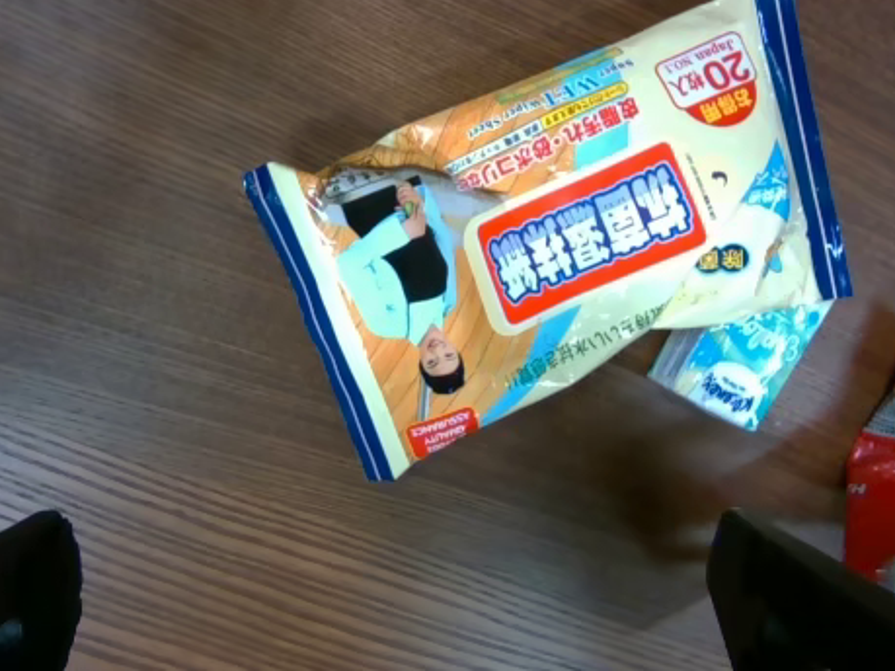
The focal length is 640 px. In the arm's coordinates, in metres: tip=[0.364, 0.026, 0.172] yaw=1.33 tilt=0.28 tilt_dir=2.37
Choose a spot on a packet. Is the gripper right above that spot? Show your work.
Packet: at (595, 209)
Going straight down, the gripper lands at: (335, 327)
Gap right in the picture ≈ 0.100 m
Gap up in the picture ≈ 0.044 m
Picture right, in the arm's axes = (cos(yaw), sin(yaw)) = (cos(1.33), sin(1.33)) = (0.238, 0.971)
Picture up, in the arm's axes = (-sin(yaw), cos(yaw)) = (-0.971, 0.238)
Move = gap right · picture right + gap up · picture up = 0.100 · (0.238, 0.971) + 0.044 · (-0.971, 0.238) = (-0.019, 0.108) m
Goal = tip + move = (0.364, 0.026) + (-0.019, 0.108) = (0.345, 0.134) m
Length of the move = √((-0.019)² + 0.108²) = 0.110 m
Lined up (within 0.02 m)? 0.110 ≥ 0.02, so no
